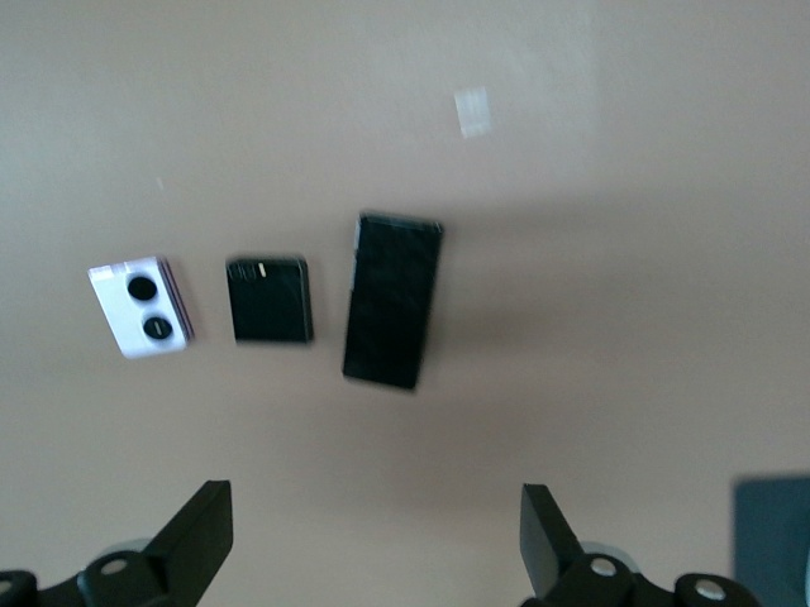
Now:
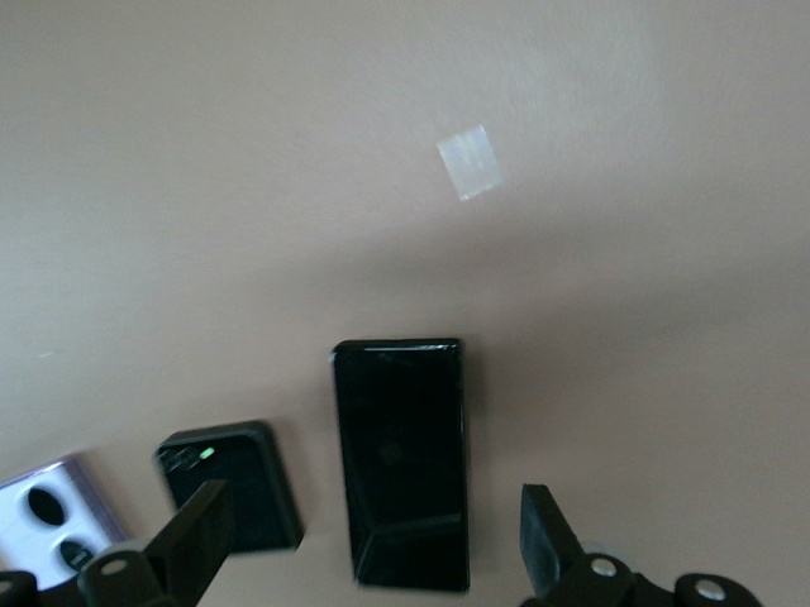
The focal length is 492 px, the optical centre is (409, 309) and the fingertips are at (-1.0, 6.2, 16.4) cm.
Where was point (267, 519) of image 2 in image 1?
[296, 322]
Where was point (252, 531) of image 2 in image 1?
[283, 328]
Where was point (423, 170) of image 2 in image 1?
[442, 108]
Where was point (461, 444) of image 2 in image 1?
[431, 292]
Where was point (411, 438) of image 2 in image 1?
[399, 282]
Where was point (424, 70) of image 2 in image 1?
[454, 42]
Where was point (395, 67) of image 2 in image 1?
[436, 36]
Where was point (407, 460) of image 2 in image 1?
[393, 297]
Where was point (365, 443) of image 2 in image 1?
[369, 281]
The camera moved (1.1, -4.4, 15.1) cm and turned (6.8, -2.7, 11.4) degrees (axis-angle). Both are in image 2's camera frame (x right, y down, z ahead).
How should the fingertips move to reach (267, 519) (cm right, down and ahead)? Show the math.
Match in image 1: (296, 322)
Lens distortion: small
Corrected for the turn = (296, 322) rotated by (-6.8, 2.7, -11.4) degrees = (329, 400)
Parallax in y = 400 − 519 = -119 px
Pixels from centre = 400 − 309 = 91 px
Depth = (focal length × move down − pixels from centre × move ahead) ÷ parallax = (492 × (-4.4) − 91 × 15.1) ÷ (-119) = (-2164.8 − 1374.1) ÷ (-119) = -3538.9 ÷ (-119) = 29.7 cm
Right of the camera = (x − centre x) × depth ÷ focal length = (267 − 409) × 29.7 ÷ 492 = -8.6 cm
Down from the camera = (y − centre y) × depth ÷ focal length = (519 − 309) × 29.7 ÷ 492 = 12.7 cm
From the fingertips = (right, down, depth) − fingertips = (-8.6, 12.7, 29.7) − (-1.0, 6.2, 16.4) = (-7.6, 6.5, 13.3) cm
Would the fingertips close on that exact spot? no
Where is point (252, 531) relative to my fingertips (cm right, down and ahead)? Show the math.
Match in image 1: (283, 328)
Lens distortion: small
Corrected for the turn = (283, 328) rotated by (-6.8, 2.7, -11.4) degrees = (318, 409)
Parallax in y = 409 − 531 = -122 px
Pixels from centre = 409 − 309 = 100 px
Depth = (focal length × move down − pixels from centre × move ahead) ÷ parallax = (492 × (-4.4) − 100 × 15.1) ÷ (-122) = (-2164.8 − 1510) ÷ (-122) = -3674.8 ÷ (-122) = 30.1 cm
Right of the camera ≈ -9.7 cm
Down from the camera ≈ 13.8 cm
From the fingertips = (right, down, depth) − fingertips = (-9.7, 13.8, 30.1) − (-1.0, 6.2, 16.4) = (-8.7, 7.6, 13.7) cm
Would the fingertips close on that exact spot? no
